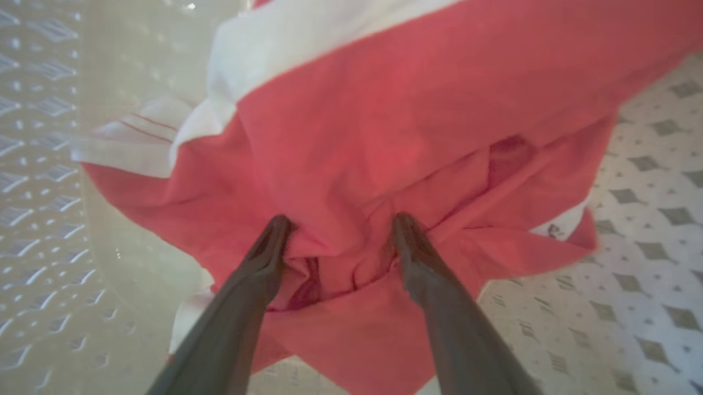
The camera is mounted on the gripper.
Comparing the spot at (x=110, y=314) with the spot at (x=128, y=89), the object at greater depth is the spot at (x=110, y=314).
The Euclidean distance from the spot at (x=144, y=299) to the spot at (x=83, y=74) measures 10 cm.
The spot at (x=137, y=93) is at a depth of 10 cm.
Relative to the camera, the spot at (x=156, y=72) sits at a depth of 10 cm.
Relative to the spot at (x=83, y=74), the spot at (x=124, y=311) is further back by 4 cm.
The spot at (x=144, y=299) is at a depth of 13 cm.
